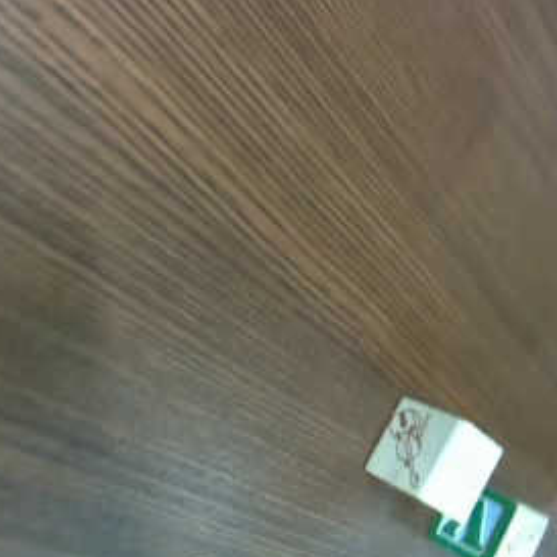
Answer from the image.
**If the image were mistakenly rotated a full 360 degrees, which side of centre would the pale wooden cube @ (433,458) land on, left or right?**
right

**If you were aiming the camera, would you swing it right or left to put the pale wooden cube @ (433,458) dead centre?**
right

